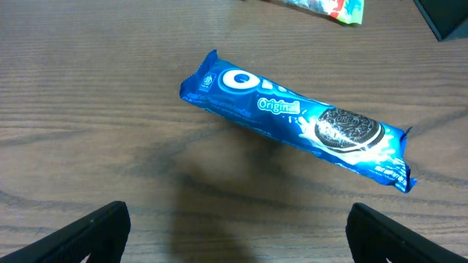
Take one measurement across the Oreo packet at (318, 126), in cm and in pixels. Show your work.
Actual size ≈ 17.1 cm
Edges: (194, 73), (404, 163)
Size in pixels = sqrt((404 - 194)^2 + (163 - 73)^2) = 228 px
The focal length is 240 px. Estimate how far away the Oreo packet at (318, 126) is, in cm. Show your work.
Depth = focal length * actual size / size in pixels = 240 * 17.1 / 228 = 18.0 cm
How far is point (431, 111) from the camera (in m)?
0.218
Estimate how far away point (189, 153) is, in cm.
20.8
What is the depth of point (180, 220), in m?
0.188
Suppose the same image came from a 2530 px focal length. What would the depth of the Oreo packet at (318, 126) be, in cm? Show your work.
Depth = focal length * actual size / size in pixels = 2530 * 17.1 / 228 = 189.8 cm
